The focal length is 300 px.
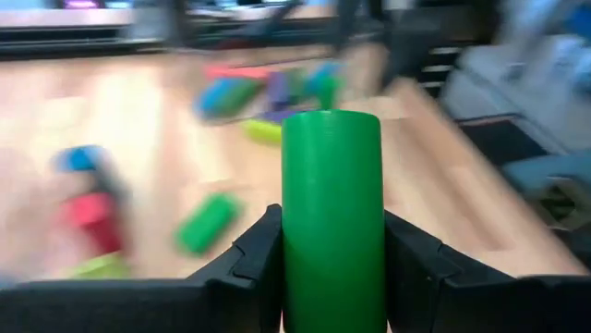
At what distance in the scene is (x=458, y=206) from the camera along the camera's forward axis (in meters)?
0.330

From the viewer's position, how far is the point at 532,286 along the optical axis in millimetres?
38

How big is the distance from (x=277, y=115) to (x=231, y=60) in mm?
177

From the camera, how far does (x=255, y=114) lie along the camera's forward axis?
40.5cm

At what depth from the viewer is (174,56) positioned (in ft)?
1.608

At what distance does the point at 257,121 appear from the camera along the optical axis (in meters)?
0.363

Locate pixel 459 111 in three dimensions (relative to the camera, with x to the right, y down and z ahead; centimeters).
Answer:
(96.5, -34.7, 178.2)

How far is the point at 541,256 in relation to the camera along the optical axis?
0.295 m

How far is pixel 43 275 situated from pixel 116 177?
4.29 inches

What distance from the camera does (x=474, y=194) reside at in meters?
0.343

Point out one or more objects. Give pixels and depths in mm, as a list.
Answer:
- green cylinder [331, 217]: 77 mm

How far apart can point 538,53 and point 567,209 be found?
2.889 m

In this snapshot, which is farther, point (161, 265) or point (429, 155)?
point (429, 155)

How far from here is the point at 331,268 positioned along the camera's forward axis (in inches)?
2.97

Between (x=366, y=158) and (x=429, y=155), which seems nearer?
(x=366, y=158)

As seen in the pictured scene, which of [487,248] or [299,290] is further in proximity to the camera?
[487,248]

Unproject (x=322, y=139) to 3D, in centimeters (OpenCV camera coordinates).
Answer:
(0.6, -0.8, 7.9)

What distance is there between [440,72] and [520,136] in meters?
1.374
